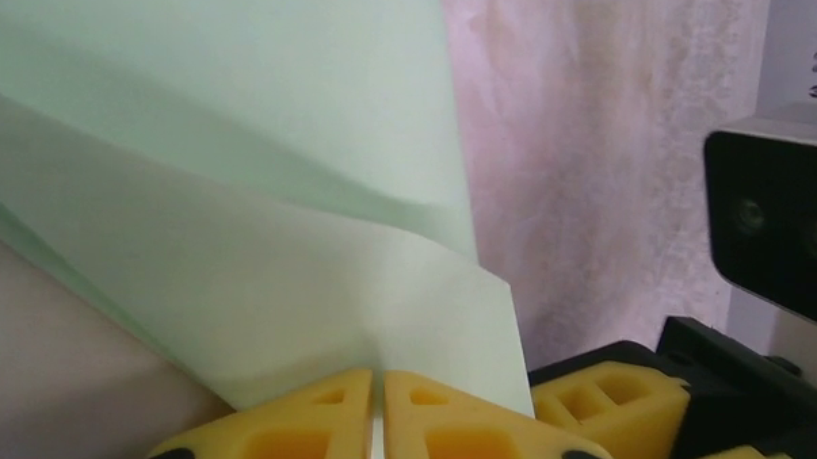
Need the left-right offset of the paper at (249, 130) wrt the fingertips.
left by 0.7 inches
